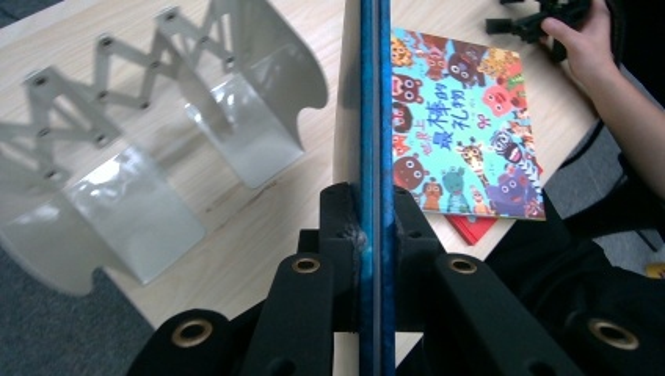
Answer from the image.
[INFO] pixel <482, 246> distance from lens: 46.6 cm.
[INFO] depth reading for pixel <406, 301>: 7.9 cm.
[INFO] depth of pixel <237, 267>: 38.8 cm.
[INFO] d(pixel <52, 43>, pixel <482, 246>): 59.6 cm.
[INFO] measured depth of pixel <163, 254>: 37.2 cm.
